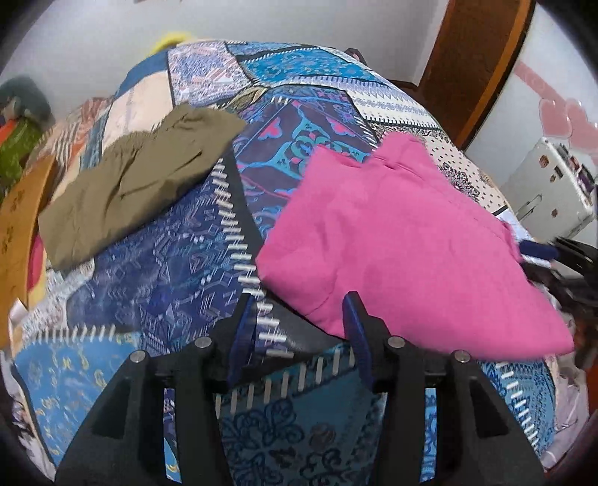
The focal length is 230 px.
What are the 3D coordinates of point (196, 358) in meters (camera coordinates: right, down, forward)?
(-0.036, 0.041, 0.067)

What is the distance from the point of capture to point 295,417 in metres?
0.10

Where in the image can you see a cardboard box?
(18, 239)

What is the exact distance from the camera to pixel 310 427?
91 mm

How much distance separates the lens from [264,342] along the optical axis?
0.12 meters

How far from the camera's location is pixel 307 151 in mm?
239

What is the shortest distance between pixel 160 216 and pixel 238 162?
0.11 m

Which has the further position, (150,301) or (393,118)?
(393,118)

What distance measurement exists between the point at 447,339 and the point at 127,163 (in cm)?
39.4

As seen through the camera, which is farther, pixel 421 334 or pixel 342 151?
pixel 342 151

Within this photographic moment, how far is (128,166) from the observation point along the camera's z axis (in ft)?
0.79

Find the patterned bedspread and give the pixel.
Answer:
(157, 276)

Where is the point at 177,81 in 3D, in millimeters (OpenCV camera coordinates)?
(-274, -357, 366)

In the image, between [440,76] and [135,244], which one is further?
[440,76]

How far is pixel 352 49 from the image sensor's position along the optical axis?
1.25 meters

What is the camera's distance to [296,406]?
9.9 cm

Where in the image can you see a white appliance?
(549, 187)

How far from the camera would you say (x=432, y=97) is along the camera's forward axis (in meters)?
1.59

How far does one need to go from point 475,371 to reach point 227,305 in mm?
133

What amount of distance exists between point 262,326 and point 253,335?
2.1cm
